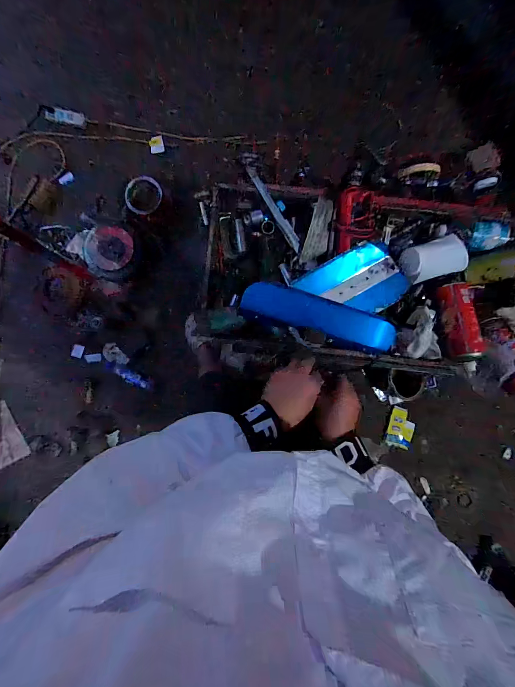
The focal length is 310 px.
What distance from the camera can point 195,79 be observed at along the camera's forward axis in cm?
58.9

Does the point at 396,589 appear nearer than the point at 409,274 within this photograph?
Yes

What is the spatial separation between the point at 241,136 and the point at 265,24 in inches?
7.05

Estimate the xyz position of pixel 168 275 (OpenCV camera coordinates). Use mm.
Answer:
(-186, -142, 652)

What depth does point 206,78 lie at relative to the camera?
23.43 inches

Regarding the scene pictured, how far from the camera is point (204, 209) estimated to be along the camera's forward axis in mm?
679

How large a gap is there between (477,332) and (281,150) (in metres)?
0.583

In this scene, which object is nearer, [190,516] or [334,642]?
[334,642]

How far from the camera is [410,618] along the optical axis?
0.690 feet

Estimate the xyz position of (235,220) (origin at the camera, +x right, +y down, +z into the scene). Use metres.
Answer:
(-0.050, -0.280, 0.709)

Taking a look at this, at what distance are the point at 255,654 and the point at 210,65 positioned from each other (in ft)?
2.665

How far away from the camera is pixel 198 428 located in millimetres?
403

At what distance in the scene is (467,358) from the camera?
0.647m

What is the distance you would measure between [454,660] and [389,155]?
816 millimetres

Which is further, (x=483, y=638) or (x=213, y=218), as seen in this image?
(x=213, y=218)

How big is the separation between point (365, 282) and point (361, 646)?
0.597 meters

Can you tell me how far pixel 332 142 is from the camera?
69.2 cm

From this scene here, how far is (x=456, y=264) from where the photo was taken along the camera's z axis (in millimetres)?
686

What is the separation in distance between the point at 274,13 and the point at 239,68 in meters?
0.099

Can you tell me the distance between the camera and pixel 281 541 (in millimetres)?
238

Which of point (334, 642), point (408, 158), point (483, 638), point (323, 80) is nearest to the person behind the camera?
point (334, 642)

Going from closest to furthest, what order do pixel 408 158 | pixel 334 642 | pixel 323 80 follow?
pixel 334 642 → pixel 323 80 → pixel 408 158

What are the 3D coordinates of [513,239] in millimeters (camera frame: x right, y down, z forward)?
(538, -219, 652)
